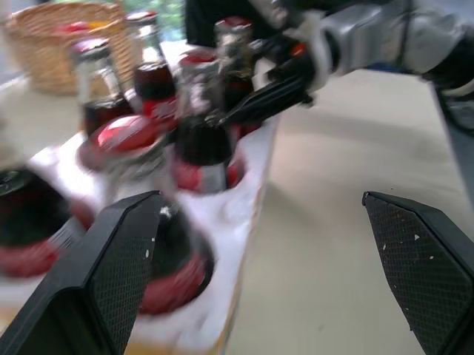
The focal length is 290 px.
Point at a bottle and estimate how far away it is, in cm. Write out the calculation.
Location: (102, 100)
Edge pixels: (77, 91), (117, 76)
Size in pixels = sqrt((117 - 77)^2 + (91 - 76)^2) = 43 px
Actual size ≈ 3.0 cm
Depth = focal length * actual size / size in pixels = 290 * 3.0 / 43 = 20.2 cm
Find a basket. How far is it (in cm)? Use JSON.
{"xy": [38, 48], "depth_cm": 45.8}
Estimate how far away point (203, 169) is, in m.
0.209
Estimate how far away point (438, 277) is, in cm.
6.5
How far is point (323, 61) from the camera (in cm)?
26.3
